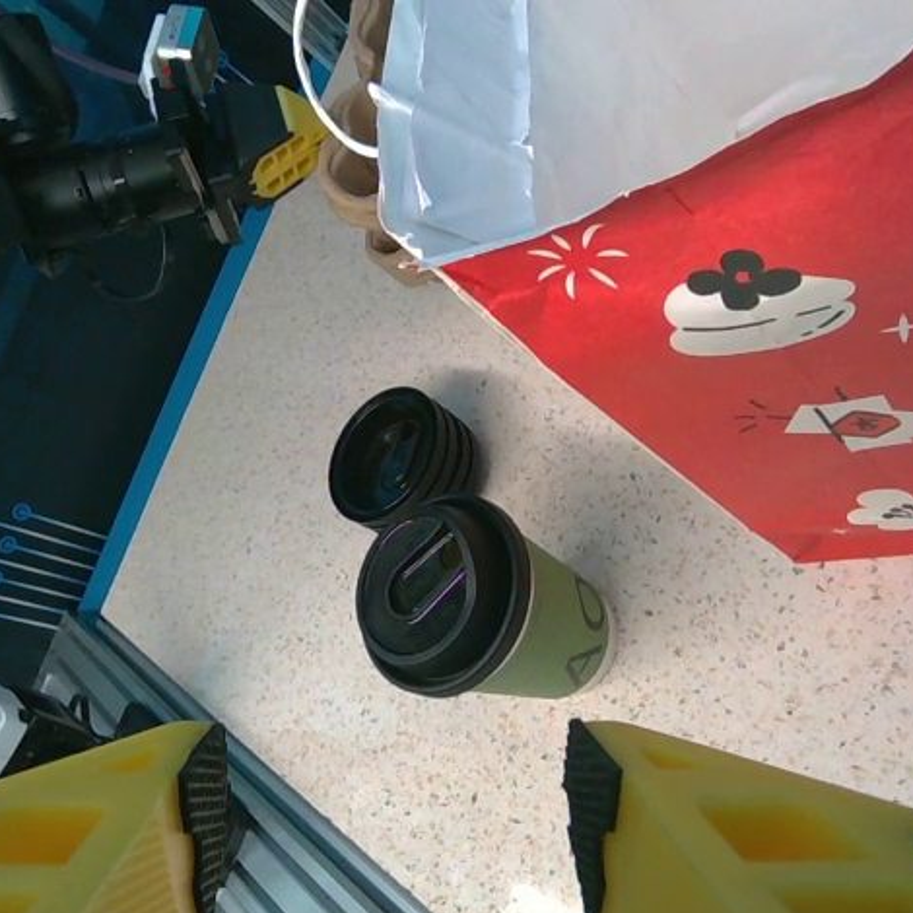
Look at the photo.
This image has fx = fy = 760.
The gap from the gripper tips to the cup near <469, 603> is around 209 millimeters.
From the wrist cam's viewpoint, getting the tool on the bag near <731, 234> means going up.
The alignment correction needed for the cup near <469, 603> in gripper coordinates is 31 millimeters right and 105 millimeters down.
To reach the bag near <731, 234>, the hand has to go right.
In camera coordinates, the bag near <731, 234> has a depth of 147 millimeters.
